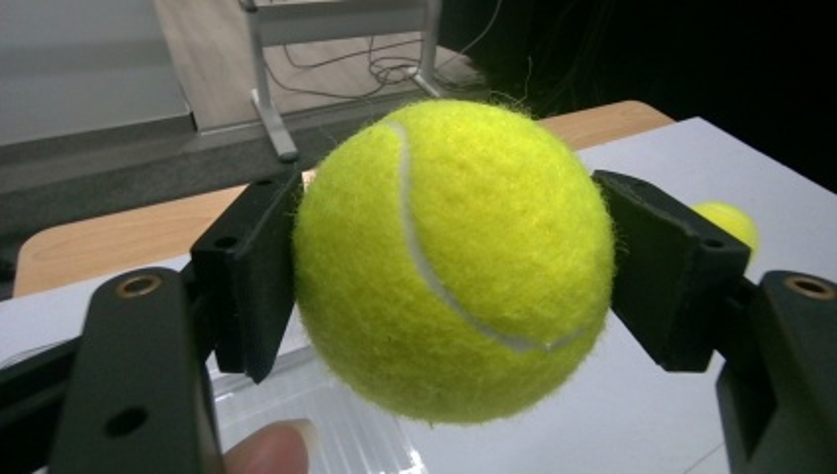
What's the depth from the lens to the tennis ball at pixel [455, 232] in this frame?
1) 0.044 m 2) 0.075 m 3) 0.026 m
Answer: 2) 0.075 m
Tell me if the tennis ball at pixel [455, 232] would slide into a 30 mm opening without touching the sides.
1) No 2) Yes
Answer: 1) No
